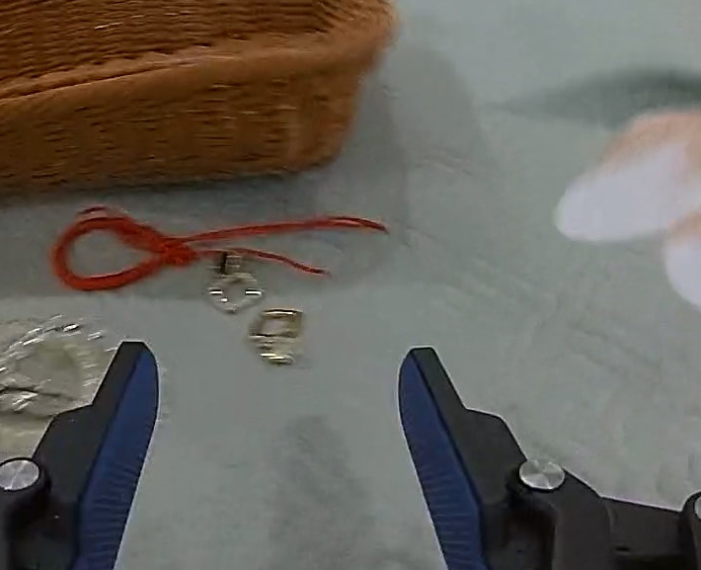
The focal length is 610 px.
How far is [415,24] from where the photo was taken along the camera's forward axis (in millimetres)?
358

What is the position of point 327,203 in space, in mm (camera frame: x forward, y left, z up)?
(234, 9, 31)

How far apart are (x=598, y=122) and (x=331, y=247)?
142mm

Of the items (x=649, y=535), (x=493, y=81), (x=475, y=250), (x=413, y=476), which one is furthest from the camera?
(x=493, y=81)

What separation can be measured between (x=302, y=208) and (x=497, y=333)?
0.305ft

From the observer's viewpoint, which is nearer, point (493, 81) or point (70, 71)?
point (493, 81)

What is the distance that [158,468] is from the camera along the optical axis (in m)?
0.16

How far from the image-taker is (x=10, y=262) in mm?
221

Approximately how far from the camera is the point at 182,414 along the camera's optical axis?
0.17 m

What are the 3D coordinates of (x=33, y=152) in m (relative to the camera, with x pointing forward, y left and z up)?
(0.223, 0.131, 0.053)

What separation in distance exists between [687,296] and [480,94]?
15.0cm

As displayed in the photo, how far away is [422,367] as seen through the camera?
0.11 meters

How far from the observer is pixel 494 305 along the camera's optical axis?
18.9cm

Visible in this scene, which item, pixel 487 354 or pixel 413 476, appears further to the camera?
pixel 487 354

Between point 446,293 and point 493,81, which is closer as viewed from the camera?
point 446,293

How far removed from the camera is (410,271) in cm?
20.3

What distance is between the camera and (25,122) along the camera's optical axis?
204 millimetres

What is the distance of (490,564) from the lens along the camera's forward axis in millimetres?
74

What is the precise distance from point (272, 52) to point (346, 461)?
0.423ft

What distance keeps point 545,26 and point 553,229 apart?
198mm

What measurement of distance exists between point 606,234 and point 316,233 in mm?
107

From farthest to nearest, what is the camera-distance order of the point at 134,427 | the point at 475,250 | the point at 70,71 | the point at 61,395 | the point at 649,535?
the point at 70,71 > the point at 475,250 > the point at 61,395 > the point at 134,427 > the point at 649,535

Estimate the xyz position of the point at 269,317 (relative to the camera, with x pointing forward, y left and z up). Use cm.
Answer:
(19.3, 2.6, -1.1)
